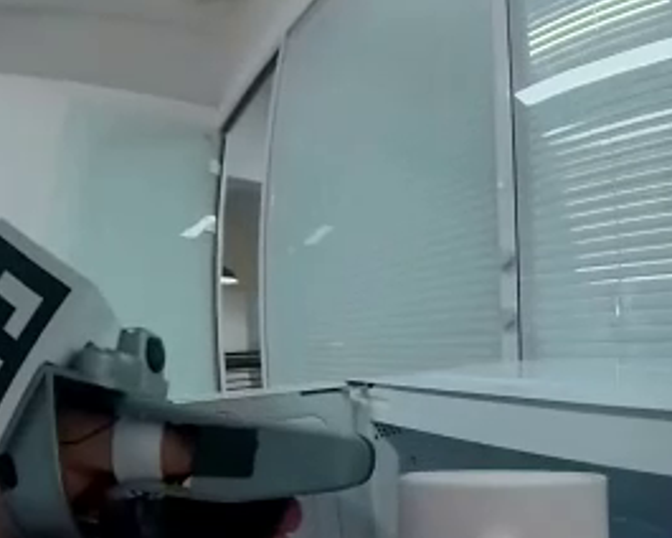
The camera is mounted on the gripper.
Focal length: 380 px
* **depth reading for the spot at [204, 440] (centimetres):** 14
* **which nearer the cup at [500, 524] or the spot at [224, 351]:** cup at [500, 524]
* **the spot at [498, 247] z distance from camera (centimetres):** 59
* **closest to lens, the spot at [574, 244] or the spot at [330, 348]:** spot at [574, 244]
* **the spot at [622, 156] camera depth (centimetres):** 43
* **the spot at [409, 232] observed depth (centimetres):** 80
